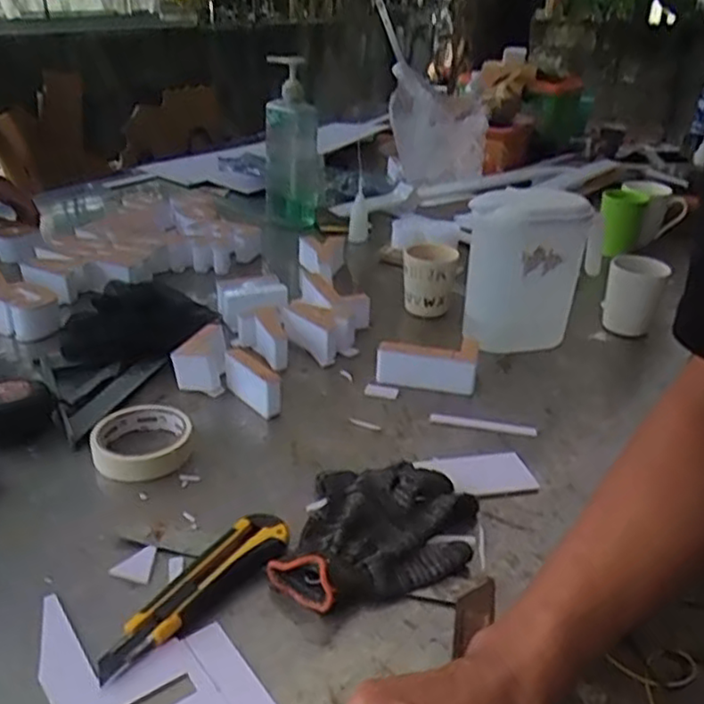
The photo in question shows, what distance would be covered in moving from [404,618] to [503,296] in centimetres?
42.7

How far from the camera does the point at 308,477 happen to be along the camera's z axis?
622 mm

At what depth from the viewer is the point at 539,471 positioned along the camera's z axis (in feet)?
2.106

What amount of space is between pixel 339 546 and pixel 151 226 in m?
0.801

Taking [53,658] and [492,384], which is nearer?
[53,658]

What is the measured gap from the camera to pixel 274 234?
1.254 metres

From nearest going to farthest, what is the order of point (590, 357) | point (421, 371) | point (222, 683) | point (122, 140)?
point (222, 683)
point (421, 371)
point (590, 357)
point (122, 140)

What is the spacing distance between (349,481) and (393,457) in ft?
0.260

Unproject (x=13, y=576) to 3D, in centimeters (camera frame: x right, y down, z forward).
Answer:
(-25.2, 16.7, 50.6)

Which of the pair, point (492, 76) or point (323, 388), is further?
point (492, 76)

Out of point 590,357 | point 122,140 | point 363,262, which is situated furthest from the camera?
point 122,140

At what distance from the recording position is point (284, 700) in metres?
0.428

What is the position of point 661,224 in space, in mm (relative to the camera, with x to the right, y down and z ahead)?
(556, -230, 1219)

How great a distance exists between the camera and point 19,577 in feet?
1.651

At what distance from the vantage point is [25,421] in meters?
0.668

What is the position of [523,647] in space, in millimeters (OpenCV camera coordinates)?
(93, 160, 367)

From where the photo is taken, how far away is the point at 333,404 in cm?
74.4

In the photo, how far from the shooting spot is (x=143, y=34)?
100.70 inches

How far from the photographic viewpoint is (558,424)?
0.722 metres

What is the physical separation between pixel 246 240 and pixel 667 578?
0.855 metres

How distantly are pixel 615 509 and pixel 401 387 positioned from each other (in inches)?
15.47

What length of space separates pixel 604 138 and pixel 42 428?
1.463 metres

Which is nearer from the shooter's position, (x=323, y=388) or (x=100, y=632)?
(x=100, y=632)
